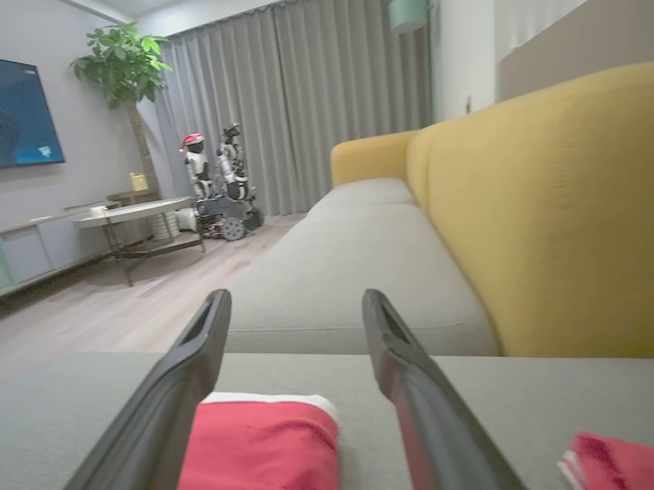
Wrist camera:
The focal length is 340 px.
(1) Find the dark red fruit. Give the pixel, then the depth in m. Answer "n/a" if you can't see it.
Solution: n/a
